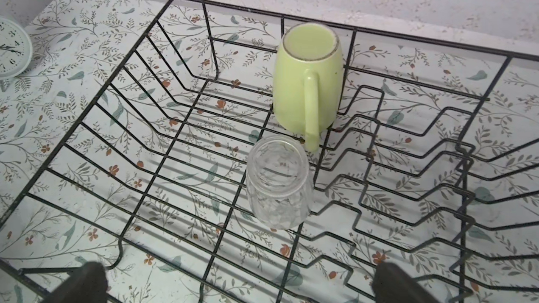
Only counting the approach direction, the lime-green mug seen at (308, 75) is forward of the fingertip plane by 20.9 centimetres.
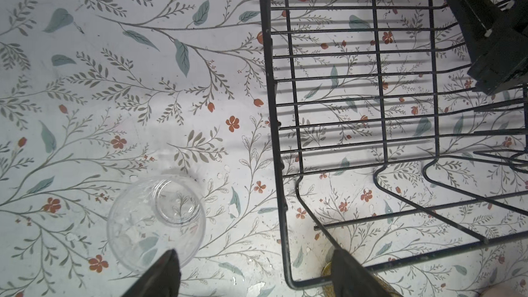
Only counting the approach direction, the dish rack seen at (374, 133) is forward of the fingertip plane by 17.9 centimetres.
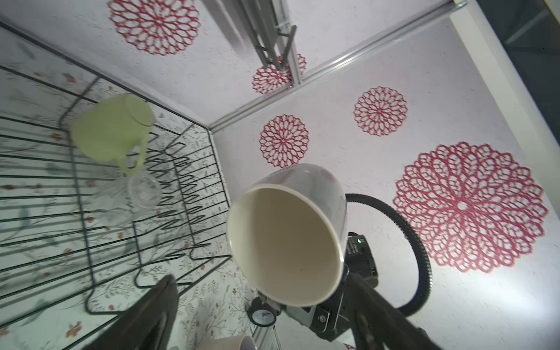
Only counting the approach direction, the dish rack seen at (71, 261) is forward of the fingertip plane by 12.8 centimetres.
